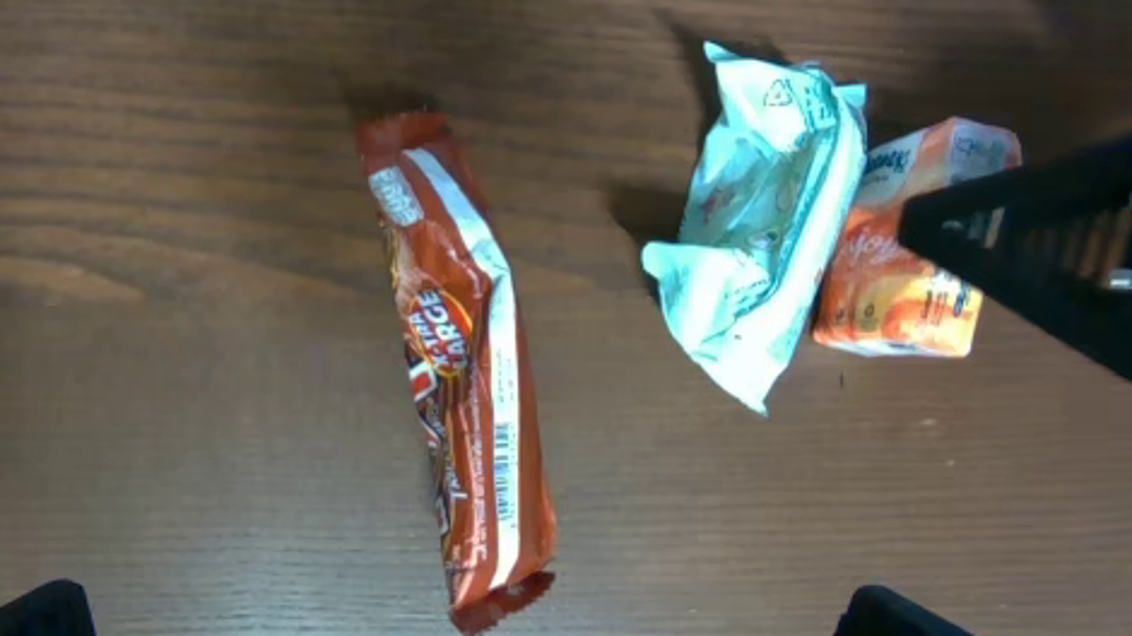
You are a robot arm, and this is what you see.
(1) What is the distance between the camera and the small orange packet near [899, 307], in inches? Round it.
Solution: Looks like 10 inches.
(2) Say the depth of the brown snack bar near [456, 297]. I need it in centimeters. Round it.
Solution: The camera is 26 centimeters from the brown snack bar near [456, 297].
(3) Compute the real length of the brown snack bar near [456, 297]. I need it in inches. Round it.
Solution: Looks like 7 inches.
